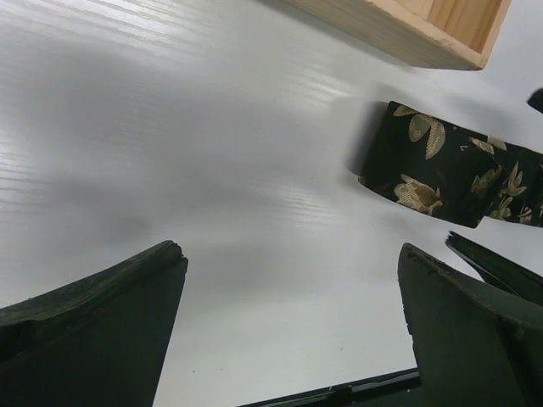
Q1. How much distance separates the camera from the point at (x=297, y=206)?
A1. Close to 21.9 cm.

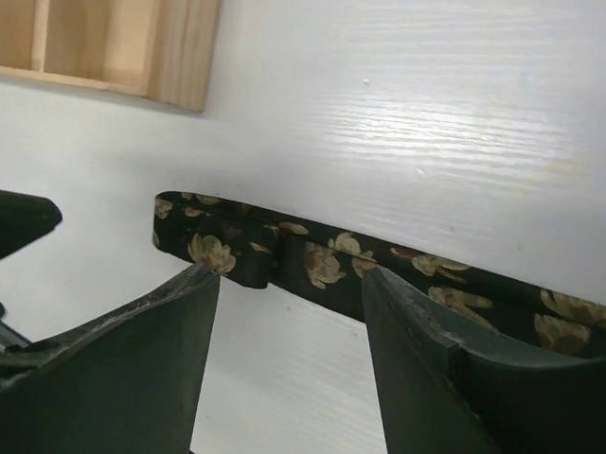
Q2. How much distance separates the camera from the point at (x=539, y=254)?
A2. Close to 18.7 cm.

